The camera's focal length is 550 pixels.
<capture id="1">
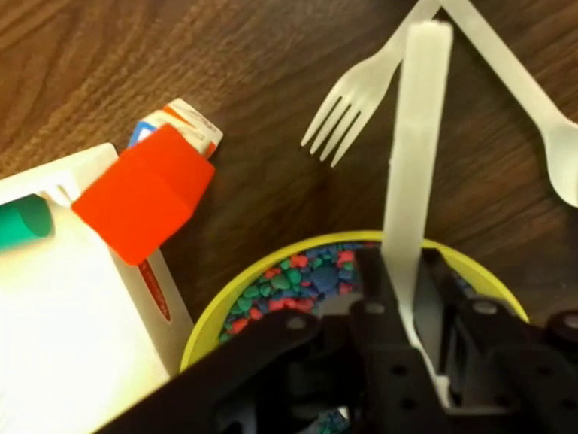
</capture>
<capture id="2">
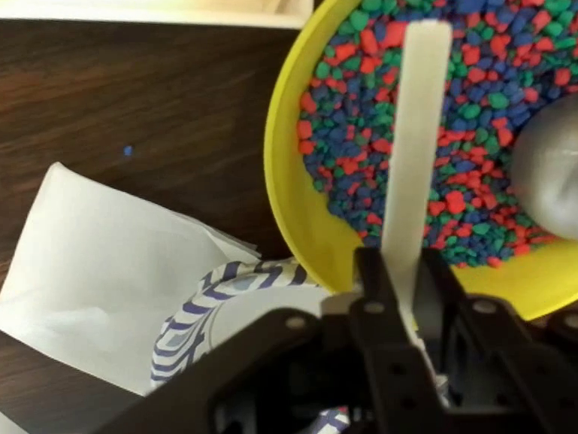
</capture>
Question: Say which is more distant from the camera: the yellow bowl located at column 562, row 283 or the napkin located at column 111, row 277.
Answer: napkin

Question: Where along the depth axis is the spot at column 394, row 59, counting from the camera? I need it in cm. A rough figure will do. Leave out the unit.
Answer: 23

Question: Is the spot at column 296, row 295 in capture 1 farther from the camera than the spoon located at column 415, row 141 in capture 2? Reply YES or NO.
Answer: YES

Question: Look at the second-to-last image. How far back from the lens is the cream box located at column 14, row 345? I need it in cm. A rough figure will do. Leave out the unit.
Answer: 32

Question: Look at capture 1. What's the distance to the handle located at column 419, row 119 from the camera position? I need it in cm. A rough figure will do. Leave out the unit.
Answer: 14

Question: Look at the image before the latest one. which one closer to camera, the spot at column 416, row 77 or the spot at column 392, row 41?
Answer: spot at column 416, row 77

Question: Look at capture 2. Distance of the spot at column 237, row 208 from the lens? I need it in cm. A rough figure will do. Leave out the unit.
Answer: 30

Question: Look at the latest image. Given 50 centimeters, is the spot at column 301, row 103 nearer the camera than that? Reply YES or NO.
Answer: YES

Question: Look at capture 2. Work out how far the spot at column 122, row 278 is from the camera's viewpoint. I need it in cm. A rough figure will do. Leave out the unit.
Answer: 31

